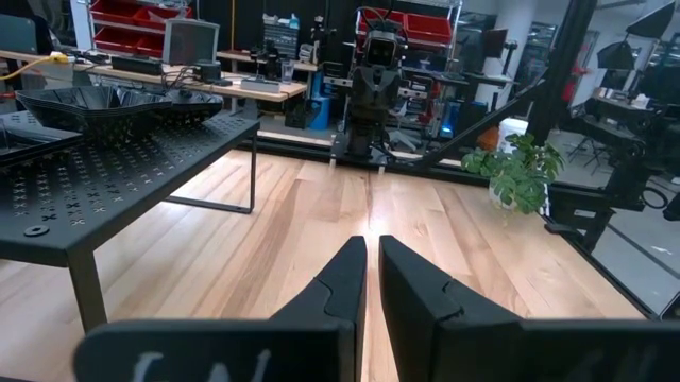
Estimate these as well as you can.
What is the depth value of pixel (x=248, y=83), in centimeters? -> Depth: 207.5 cm.
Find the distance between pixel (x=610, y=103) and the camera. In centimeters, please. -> About 83.0 cm from the camera.
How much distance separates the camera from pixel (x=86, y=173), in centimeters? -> Estimated at 23.9 cm.
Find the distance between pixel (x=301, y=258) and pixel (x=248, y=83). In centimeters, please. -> Somewhere around 189.3 cm.
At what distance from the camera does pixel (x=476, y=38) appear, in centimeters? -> The depth is 415.7 cm.
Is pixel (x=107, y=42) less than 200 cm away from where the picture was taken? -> Nope
